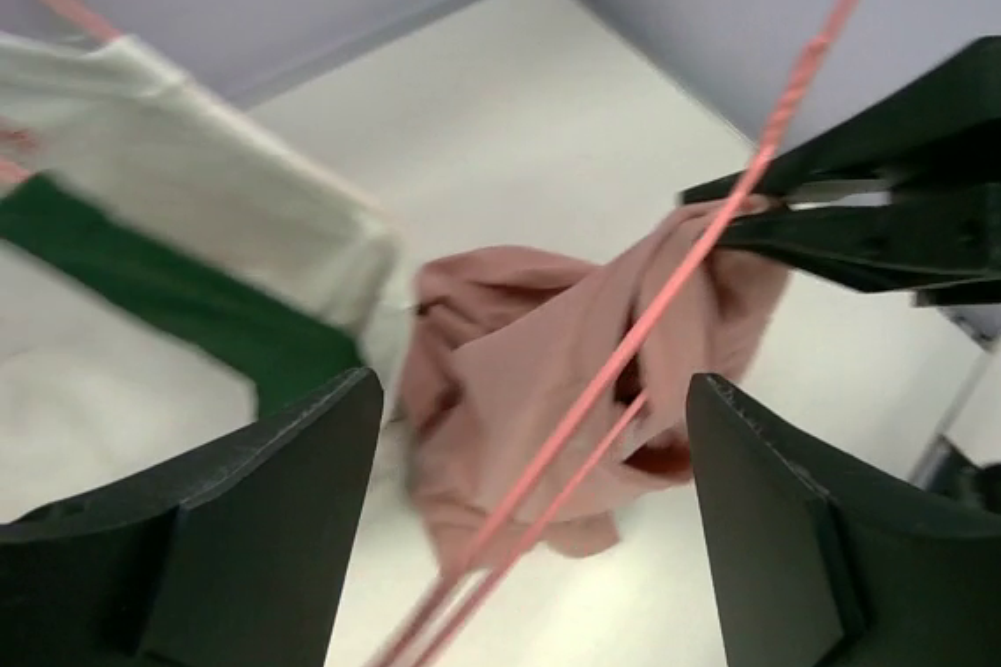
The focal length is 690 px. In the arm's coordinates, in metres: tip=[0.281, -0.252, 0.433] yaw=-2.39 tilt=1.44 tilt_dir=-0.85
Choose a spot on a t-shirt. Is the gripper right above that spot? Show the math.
T-shirt: pixel (528, 384)
Spot straight below the gripper: (416, 623)
Offset right in the image ~ 0.036 m
Offset up in the image ~ 0.093 m
Image right, in the arm's axes = (cos(yaw), sin(yaw)) = (cos(-2.39), sin(-2.39)) = (-0.731, -0.683)
Image up, in the arm's axes = (-sin(yaw), cos(yaw)) = (0.683, -0.731)
Move = offset right * image right + offset up * image up = 0.036 * (-0.731, -0.683) + 0.093 * (0.683, -0.731) = (0.037, -0.093) m
New position = tip + move = (0.281, -0.252) + (0.037, -0.093) = (0.318, -0.345) m
Distance to move = sqrt(0.037**2 + (-0.093)**2) = 0.100 m
Lined up (within 0.02 m)? 0.100 >= 0.02, so no
